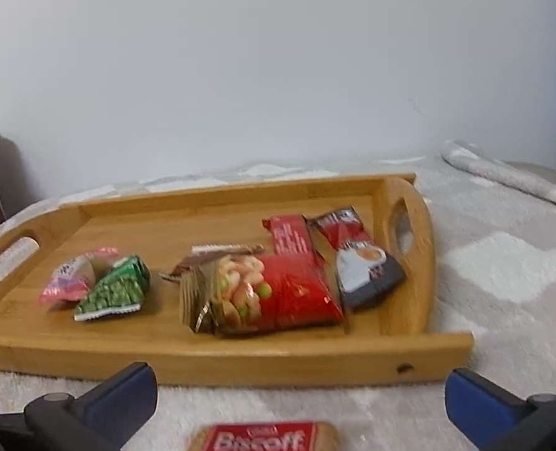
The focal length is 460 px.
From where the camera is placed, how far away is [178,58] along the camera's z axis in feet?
2.17

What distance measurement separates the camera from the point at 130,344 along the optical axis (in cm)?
23.0

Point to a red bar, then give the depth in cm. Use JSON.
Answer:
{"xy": [289, 235], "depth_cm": 33.0}

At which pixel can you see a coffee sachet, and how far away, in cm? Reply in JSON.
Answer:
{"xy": [364, 264], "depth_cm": 26.6}

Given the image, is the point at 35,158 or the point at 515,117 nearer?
the point at 515,117

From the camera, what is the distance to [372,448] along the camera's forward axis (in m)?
0.18

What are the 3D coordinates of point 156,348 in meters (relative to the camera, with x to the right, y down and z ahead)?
(-0.061, 0.061, 0.223)

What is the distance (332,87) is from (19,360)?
545 millimetres

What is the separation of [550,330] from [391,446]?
122 millimetres

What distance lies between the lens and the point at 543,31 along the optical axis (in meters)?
0.56

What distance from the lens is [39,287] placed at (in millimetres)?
348

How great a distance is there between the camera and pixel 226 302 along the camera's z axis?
235mm

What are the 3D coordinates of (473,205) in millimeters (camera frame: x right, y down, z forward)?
(185, -21, 415)

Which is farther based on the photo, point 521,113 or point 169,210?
point 521,113

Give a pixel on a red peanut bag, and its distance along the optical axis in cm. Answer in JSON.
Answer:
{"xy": [270, 290], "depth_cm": 23.7}

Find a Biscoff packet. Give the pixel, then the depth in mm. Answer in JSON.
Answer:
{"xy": [260, 445], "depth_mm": 179}

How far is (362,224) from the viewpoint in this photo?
0.34 m

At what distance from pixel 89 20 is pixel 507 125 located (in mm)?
665

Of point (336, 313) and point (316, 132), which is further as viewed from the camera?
point (316, 132)

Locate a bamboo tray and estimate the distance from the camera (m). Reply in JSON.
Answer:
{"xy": [182, 356], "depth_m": 0.219}

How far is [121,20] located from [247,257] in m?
0.56

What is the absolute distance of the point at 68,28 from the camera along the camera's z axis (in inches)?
25.84
